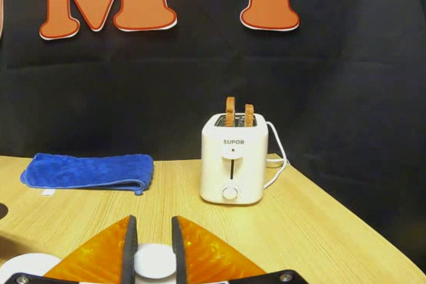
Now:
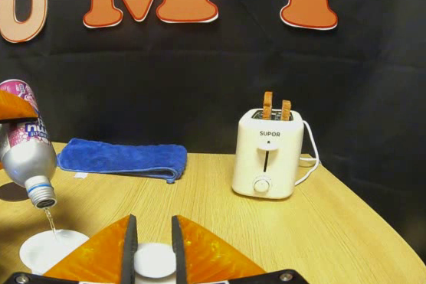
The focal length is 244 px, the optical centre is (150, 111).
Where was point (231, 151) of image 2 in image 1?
[197, 158]
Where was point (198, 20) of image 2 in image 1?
[156, 27]
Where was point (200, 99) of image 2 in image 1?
[161, 107]
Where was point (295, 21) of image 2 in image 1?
[255, 24]
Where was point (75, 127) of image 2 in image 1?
[37, 143]
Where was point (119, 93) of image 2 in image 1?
[79, 105]
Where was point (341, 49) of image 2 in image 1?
[303, 49]
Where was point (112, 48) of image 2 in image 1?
[70, 59]
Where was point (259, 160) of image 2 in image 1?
[225, 168]
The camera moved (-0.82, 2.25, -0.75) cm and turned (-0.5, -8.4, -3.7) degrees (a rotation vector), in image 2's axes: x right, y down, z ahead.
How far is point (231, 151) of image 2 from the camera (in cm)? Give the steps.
In image 1: (197, 158)
Lens distortion: too large to triangulate
Estimated depth ≈ 62.5 cm
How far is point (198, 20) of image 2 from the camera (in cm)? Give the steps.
In image 1: (156, 27)
Lens distortion: too large to triangulate
Estimated depth ≈ 54.2 cm
